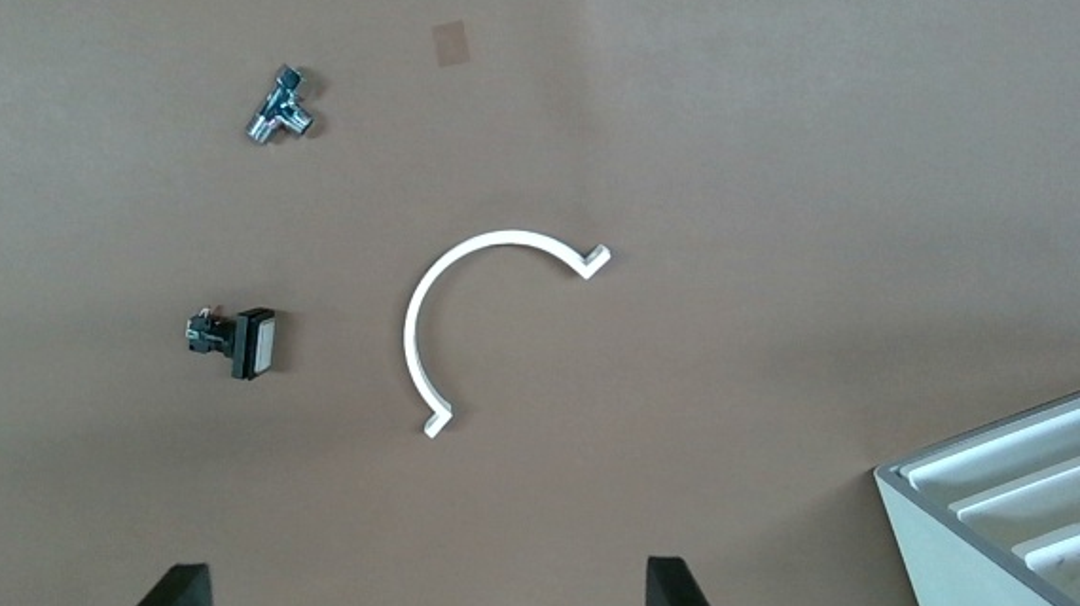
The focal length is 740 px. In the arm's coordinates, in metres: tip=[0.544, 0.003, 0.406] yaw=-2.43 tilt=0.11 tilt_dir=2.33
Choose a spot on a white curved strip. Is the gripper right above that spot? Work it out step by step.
White curved strip: pixel (584, 266)
Where the gripper would land: (463, 275)
Error right in the picture ≈ 0.092 m
Error up in the picture ≈ 0.007 m
Picture right, in the arm's axes = (cos(yaw), sin(yaw)) = (cos(-2.43), sin(-2.43)) = (-0.757, -0.653)
Picture up, in the arm's axes = (-sin(yaw), cos(yaw)) = (0.653, -0.757)
Move = error right × picture right + error up × picture up = 0.092 × (-0.757, -0.653) + 0.007 × (0.653, -0.757) = (-0.065, -0.065) m
New position = tip + move = (0.544, 0.003) + (-0.065, -0.065) = (0.479, -0.062) m
Distance to move = √((-0.065)² + (-0.065)²) = 0.092 m
Lined up (within 0.02 m)? 0.092 ≥ 0.02, so no
